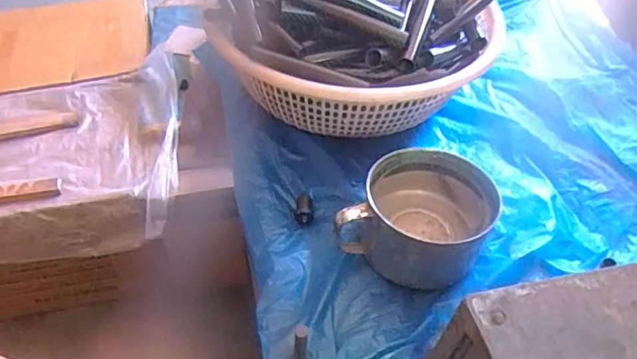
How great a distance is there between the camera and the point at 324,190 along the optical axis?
67.4 centimetres

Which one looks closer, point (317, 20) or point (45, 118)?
point (317, 20)

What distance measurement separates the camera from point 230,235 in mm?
1325

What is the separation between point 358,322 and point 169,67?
103.8 cm

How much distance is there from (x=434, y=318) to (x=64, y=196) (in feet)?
3.114

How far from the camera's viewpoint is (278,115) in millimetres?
761

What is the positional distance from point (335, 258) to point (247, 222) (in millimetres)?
117

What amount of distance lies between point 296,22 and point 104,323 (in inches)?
41.39

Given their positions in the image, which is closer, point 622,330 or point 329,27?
point 622,330

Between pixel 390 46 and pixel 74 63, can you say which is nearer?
pixel 390 46

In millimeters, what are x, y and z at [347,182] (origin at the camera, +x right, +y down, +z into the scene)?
(35, 5, 672)

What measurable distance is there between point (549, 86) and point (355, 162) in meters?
0.354

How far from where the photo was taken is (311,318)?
1.763 feet

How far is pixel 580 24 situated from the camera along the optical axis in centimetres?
95.0

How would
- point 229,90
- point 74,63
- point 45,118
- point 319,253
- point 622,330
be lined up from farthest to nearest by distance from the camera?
1. point 74,63
2. point 45,118
3. point 229,90
4. point 319,253
5. point 622,330

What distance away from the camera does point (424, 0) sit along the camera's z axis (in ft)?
2.335

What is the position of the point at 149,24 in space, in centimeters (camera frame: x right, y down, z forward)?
(-53.9, -48.8, 168.3)

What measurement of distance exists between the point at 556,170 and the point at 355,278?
1.050ft

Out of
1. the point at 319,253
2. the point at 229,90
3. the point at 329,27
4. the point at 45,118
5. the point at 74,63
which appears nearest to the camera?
the point at 319,253

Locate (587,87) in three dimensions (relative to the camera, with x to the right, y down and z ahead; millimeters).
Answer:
(409, -138, 837)

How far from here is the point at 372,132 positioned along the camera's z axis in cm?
72.3

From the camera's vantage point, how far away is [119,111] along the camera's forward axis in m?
1.338

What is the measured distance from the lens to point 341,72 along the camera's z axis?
66.6 cm
